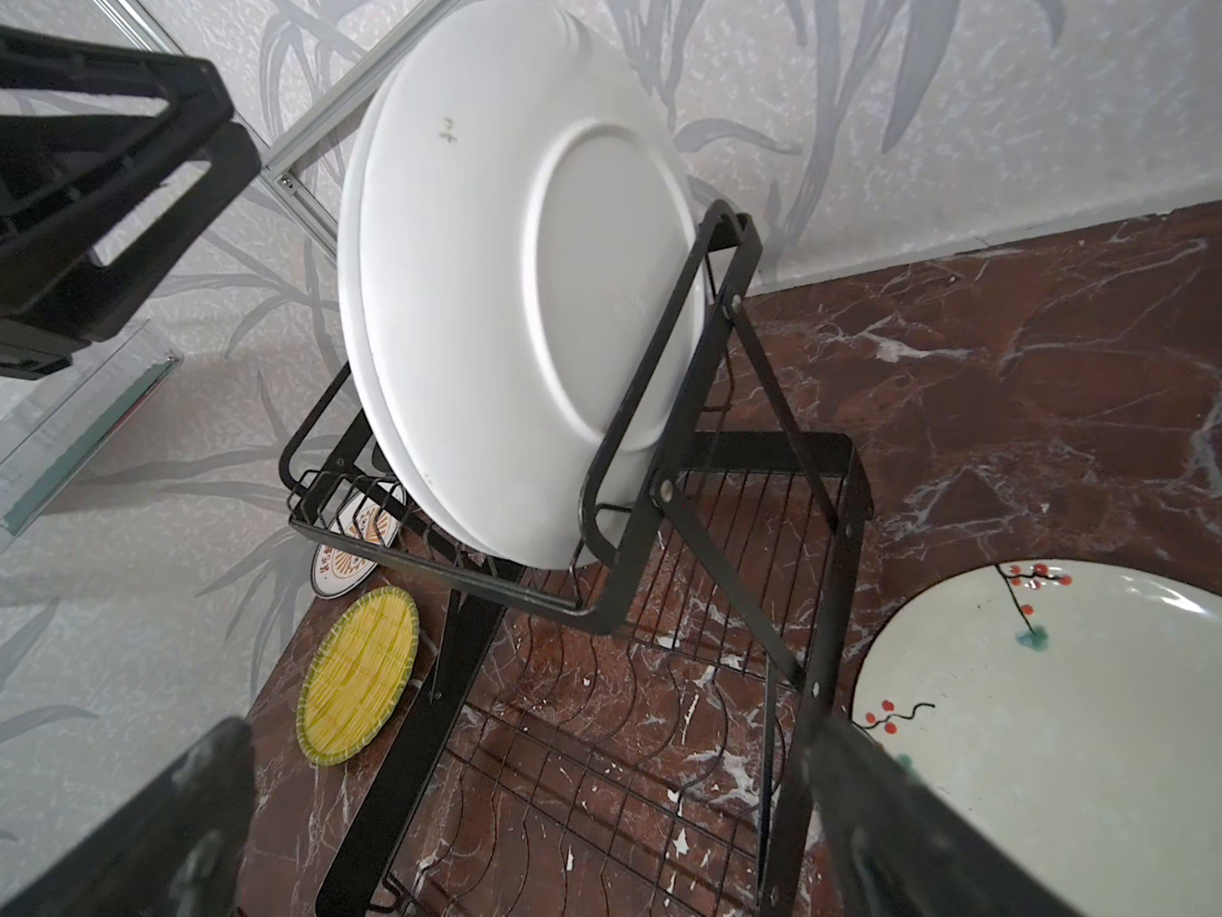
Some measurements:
the white plate at (x=527, y=229) longest dimension (cm):
16.7
